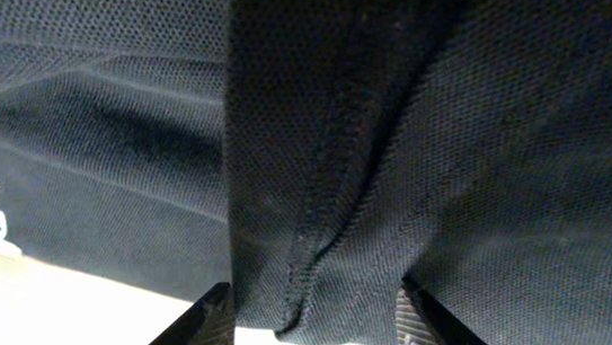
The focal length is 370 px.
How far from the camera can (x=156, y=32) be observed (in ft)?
0.225

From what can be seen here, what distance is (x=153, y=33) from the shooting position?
0.069 meters

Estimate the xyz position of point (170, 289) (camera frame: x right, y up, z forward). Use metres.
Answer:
(-0.053, -0.046, 0.143)

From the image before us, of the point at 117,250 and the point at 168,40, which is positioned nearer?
the point at 168,40

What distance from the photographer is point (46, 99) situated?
102 mm

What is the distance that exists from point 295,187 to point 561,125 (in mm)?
56

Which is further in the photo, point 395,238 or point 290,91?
point 395,238

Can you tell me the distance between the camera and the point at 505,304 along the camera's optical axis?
100 mm

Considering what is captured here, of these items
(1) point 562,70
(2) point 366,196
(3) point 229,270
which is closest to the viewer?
(1) point 562,70

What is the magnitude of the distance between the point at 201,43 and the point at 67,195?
8.7cm

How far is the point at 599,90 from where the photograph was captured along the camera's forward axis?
6.5 cm

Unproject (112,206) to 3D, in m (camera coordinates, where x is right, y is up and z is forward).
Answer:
(-0.065, -0.012, 0.123)

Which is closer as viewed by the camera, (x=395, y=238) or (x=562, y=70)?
(x=562, y=70)

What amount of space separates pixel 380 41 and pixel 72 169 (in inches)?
3.75

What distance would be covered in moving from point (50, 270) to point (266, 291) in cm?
11.1

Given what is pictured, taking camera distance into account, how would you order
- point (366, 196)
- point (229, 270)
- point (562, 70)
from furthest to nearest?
point (229, 270)
point (366, 196)
point (562, 70)

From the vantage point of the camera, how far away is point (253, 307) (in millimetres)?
113

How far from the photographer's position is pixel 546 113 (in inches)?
2.70

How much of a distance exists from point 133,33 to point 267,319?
0.289 ft

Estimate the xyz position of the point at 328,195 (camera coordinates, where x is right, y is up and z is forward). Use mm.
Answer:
(5, -5, 83)

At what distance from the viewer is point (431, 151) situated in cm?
7.6

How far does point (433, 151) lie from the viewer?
0.248 feet
